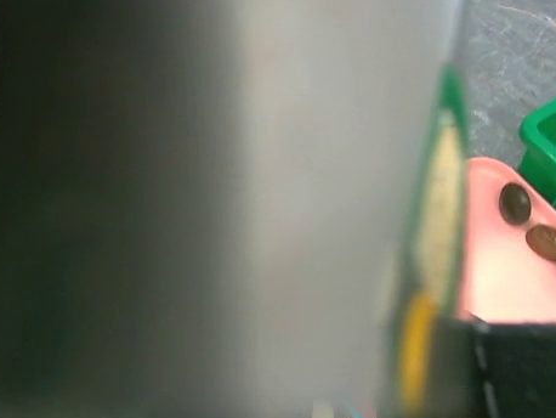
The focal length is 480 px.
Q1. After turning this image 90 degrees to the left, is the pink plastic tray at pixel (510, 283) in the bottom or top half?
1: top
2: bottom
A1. 1

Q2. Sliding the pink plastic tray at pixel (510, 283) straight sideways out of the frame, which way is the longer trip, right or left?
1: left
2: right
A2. 1

